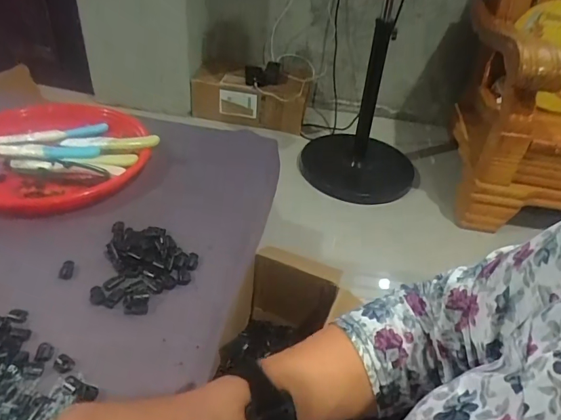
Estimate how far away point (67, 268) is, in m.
0.452
